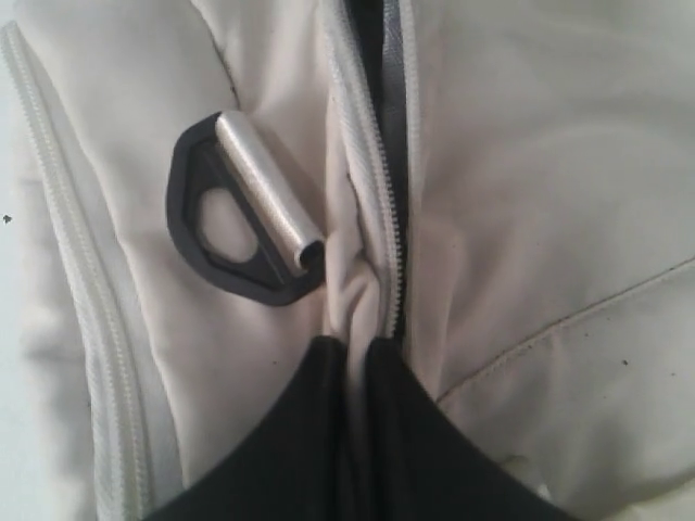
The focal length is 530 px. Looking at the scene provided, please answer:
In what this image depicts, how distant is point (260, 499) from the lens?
2.46 inches

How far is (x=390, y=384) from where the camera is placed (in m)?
0.09

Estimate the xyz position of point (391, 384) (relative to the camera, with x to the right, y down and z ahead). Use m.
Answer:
(0.008, 0.026, 0.093)

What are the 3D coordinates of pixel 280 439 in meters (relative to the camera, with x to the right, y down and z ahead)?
(-0.009, 0.029, 0.078)

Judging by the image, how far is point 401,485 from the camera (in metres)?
0.07

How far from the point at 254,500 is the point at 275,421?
2.0cm

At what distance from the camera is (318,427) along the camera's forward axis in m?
0.08

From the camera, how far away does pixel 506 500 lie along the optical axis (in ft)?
0.20

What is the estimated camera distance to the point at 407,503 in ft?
0.20

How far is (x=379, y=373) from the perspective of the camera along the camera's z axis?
9.7cm

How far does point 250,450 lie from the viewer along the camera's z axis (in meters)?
0.07

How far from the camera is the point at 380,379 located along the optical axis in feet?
0.31

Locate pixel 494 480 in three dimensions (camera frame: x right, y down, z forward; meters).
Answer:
(0.019, 0.030, 0.067)
